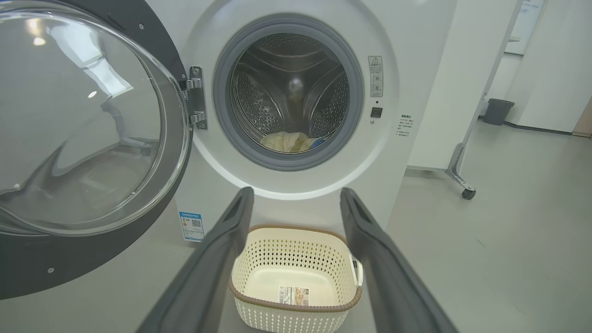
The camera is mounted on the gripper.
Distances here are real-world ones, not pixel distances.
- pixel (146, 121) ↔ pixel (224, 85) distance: 7.1 inches
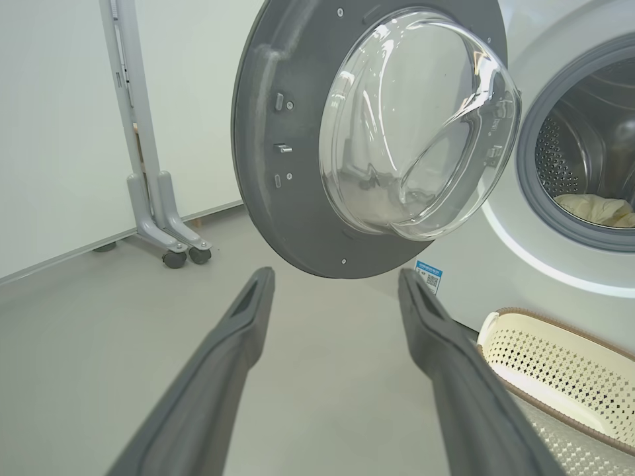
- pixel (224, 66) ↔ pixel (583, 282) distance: 42.2 inches
